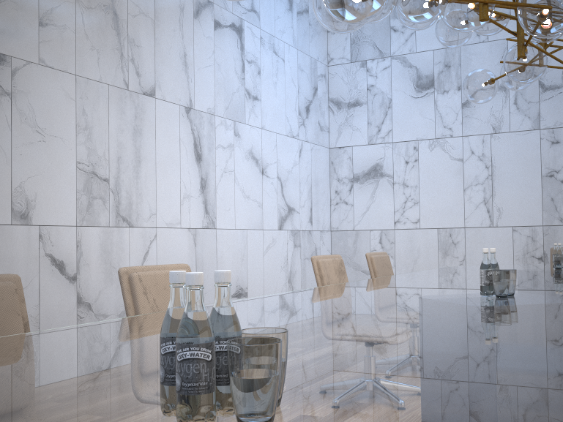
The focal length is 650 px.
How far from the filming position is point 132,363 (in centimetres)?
140

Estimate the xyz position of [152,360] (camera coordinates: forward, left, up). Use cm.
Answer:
(143, 28, -33)

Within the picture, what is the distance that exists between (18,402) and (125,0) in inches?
216

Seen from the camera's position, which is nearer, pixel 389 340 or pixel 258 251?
pixel 389 340

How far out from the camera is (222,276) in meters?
0.96

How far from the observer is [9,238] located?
15.7 ft

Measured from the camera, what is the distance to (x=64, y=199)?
17.3ft

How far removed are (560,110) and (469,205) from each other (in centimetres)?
166

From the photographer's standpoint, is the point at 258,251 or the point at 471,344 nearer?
the point at 471,344

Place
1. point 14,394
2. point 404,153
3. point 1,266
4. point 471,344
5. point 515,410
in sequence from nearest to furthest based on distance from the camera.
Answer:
point 515,410, point 14,394, point 471,344, point 1,266, point 404,153

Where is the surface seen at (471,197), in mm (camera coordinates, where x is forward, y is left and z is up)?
(8735, -2577, 188)

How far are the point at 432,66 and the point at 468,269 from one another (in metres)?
4.43

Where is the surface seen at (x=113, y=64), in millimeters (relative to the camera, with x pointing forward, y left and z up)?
(5815, 1486, 1298)

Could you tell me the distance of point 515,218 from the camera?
845 cm

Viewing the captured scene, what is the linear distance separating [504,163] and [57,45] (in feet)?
19.1

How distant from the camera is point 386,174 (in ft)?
30.6

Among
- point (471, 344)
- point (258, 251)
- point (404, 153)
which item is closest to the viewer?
point (471, 344)

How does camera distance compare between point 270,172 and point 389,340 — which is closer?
point 389,340

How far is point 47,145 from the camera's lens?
5138mm

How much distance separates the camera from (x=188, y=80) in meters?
6.77

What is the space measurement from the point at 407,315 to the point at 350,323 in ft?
0.93

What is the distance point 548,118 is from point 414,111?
70.6 inches

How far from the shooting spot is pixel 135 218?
5.99 metres
